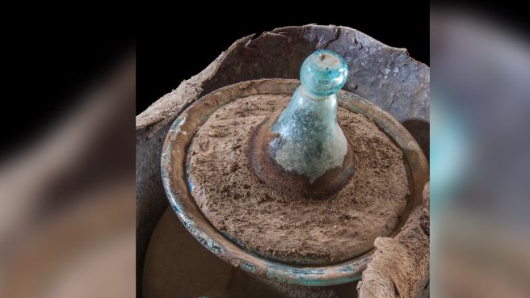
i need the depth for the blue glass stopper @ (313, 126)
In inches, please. About 22.4in from the camera.
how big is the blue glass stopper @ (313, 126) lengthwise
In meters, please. 0.087m or so.
